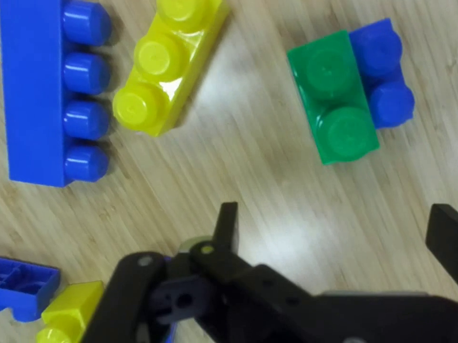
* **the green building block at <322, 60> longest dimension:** 5.8 cm
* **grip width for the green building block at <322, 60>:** 3.0 cm
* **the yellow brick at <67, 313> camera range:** 26.4 cm
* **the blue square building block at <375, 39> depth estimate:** 18.5 cm
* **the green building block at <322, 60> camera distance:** 15.5 cm
